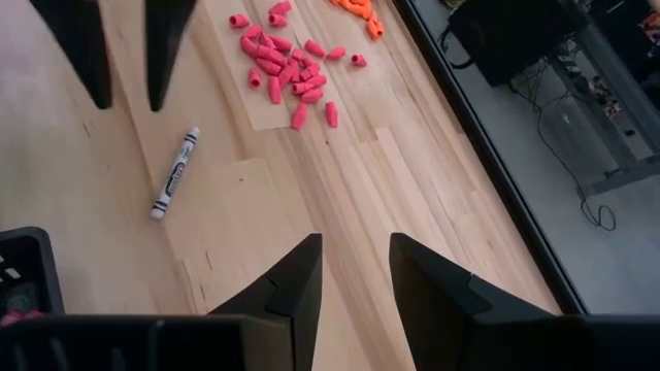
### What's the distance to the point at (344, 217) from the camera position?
~312 mm.

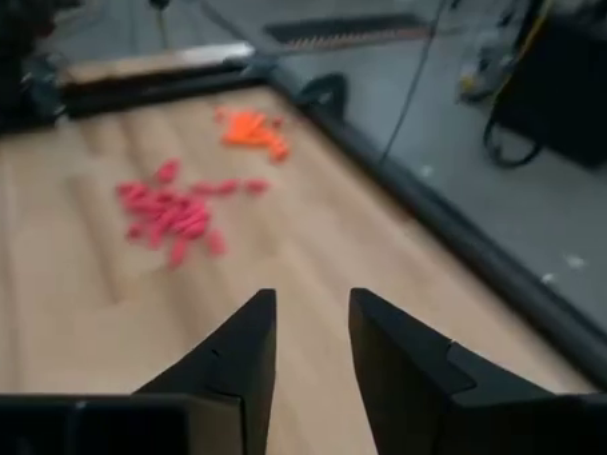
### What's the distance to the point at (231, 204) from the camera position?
~468 mm.

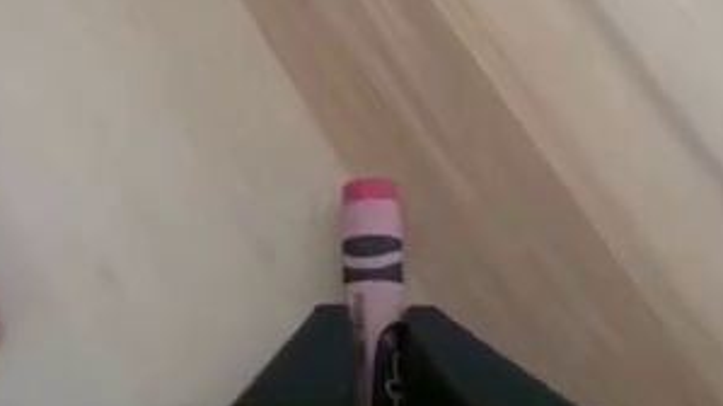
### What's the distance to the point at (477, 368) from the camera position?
~85 mm.

